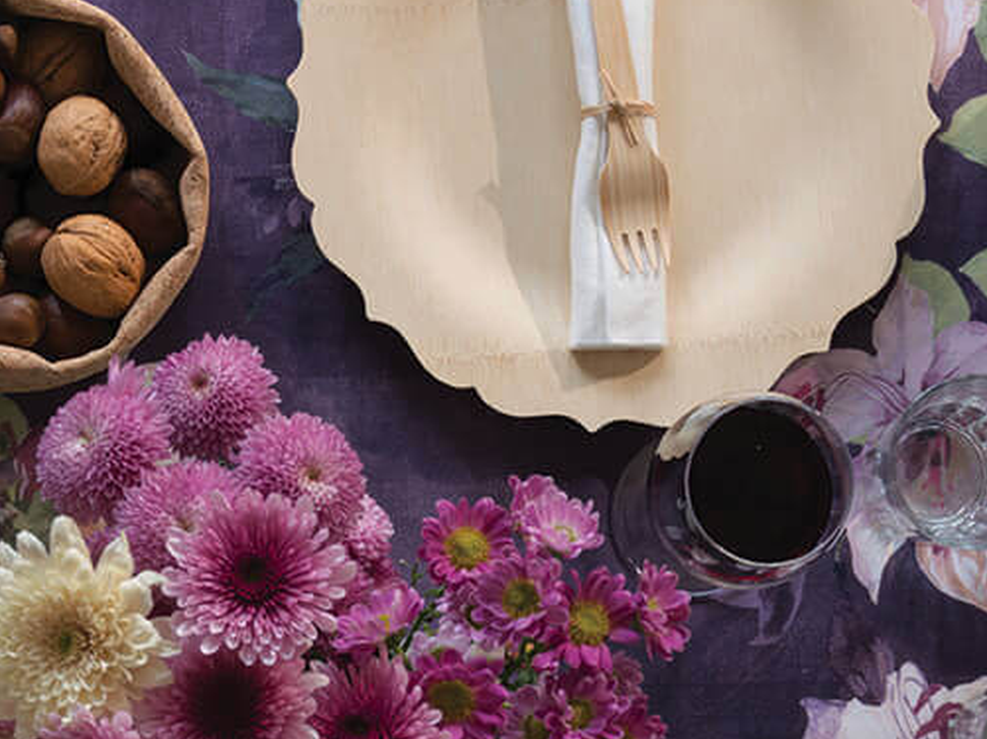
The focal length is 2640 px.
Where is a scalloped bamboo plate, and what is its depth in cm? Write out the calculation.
Position in the image: (505, 103)
Edges: (304, 109), (924, 91)
Span in the image = √((924 - 304)² + (109 - 91)²) = 620 px
Actual span ≈ 28.0 cm
Distance from the camera = focal length · actual span / span in the image = 2640 · 28.0 / 620 = 119.2 cm
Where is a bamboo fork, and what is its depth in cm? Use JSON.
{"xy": [623, 91], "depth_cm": 116.9}
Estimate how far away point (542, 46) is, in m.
1.194
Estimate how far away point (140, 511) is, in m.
0.883
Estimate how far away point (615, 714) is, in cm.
89.6
